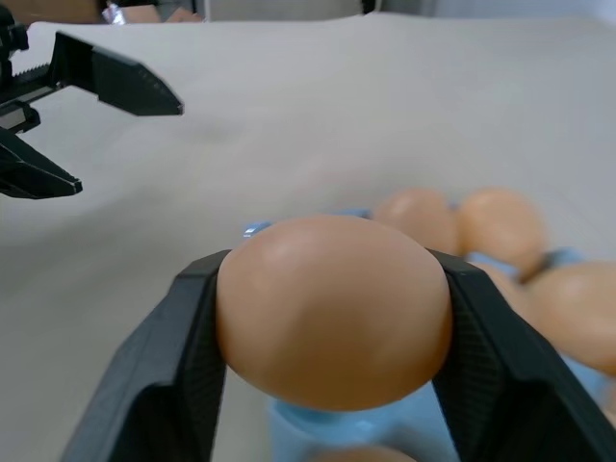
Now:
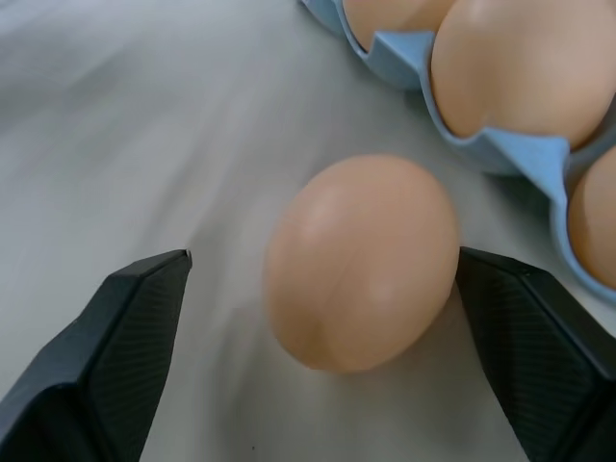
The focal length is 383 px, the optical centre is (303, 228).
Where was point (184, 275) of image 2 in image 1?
on the gripper
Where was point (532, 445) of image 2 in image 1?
on the gripper
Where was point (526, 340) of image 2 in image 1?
on the gripper
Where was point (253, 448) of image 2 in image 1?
out of view
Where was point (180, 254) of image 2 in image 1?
on the gripper
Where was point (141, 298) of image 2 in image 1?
on the gripper
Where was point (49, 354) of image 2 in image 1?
on the gripper
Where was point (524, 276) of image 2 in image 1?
on the gripper
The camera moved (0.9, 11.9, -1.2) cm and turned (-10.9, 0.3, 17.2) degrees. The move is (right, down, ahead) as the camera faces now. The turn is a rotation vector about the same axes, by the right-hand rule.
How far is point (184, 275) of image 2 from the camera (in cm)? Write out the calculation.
Same point in image 1: it moves with the camera, so can't triangulate
Estimated depth: about 9.2 cm
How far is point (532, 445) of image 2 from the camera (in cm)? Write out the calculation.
Same point in image 1: it moves with the camera, so can't triangulate
Estimated depth: about 6.7 cm
